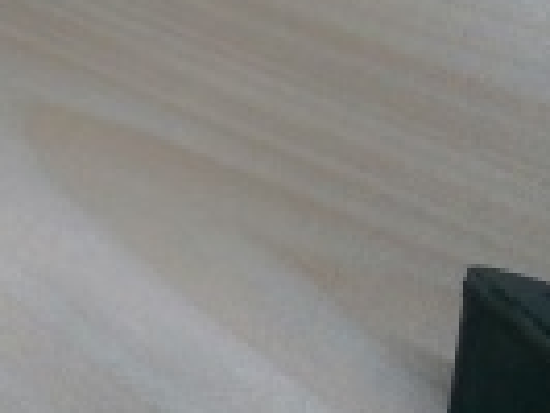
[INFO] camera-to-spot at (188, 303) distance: 5 in.
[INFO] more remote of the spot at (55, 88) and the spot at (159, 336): The spot at (55, 88).
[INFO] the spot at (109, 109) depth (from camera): 6 in.
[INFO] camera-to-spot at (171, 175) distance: 5 in.
